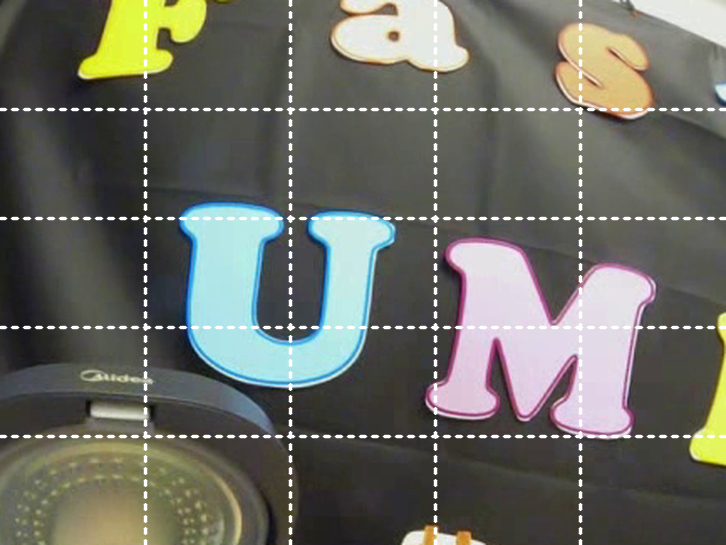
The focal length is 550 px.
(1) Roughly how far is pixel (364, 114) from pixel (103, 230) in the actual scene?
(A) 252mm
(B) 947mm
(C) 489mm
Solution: (C)
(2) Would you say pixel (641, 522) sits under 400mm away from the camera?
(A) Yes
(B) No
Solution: (B)
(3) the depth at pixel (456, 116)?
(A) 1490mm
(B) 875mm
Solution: (B)
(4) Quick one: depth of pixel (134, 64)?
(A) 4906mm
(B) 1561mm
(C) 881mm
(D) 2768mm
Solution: (C)
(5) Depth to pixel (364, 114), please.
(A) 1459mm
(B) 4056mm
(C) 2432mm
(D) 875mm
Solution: (D)
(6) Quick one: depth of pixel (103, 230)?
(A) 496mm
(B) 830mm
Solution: (B)
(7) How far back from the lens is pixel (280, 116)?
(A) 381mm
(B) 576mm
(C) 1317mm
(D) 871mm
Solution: (D)
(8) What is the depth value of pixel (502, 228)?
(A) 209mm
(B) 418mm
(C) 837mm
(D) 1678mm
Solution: (C)
